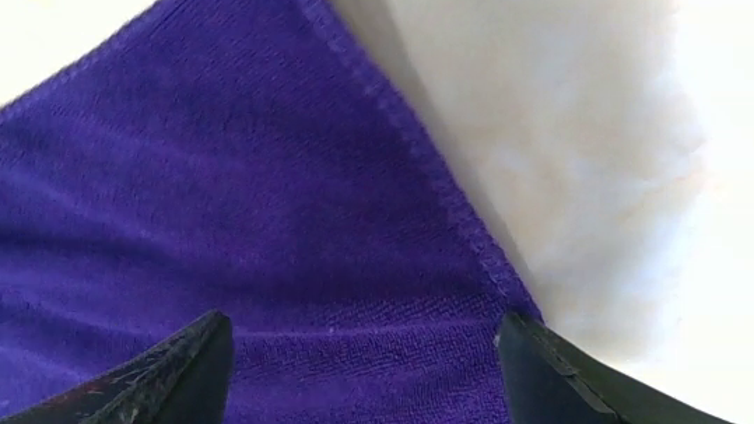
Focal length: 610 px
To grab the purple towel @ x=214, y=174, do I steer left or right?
left

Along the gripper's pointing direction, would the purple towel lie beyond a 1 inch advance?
Yes

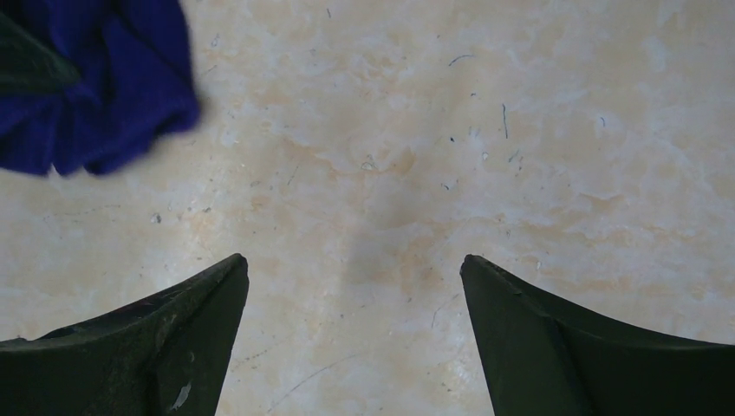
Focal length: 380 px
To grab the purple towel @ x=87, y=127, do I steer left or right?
left

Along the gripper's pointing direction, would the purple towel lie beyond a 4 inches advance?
Yes

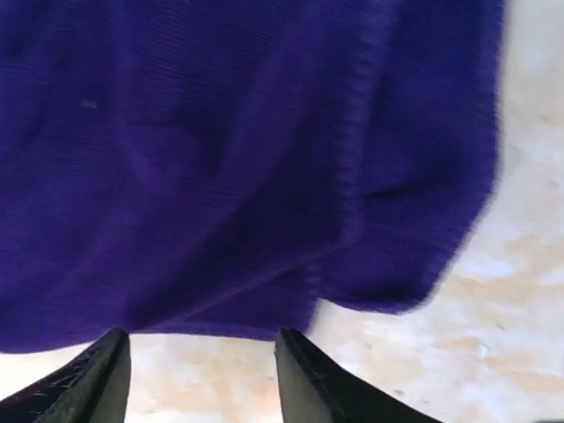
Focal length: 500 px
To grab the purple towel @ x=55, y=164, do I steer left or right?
left

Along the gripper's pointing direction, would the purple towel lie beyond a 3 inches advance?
No

